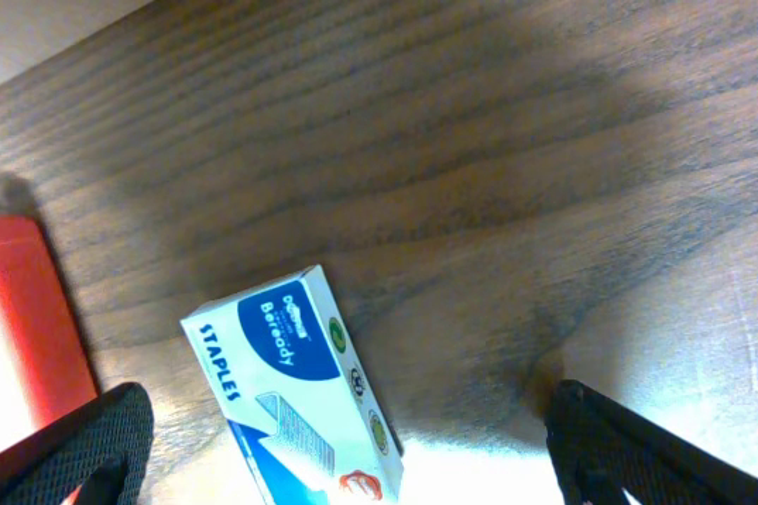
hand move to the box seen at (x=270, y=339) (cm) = left: 1.5, up: 1.8, forward: 0.3
